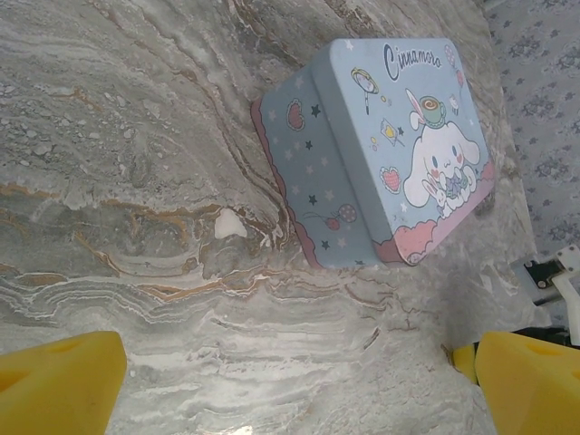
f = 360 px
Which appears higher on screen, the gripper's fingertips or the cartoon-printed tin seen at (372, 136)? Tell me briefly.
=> The cartoon-printed tin seen at (372, 136) is higher in the photo.
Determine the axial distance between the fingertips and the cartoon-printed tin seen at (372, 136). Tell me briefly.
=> About 12.1 cm along the axis.
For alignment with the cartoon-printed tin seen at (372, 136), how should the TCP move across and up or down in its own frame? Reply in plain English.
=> 4.1 cm to the right and 2.7 cm up, then it's aligned.
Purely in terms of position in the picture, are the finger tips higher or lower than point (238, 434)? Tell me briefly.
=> The finger tips are higher in the picture.
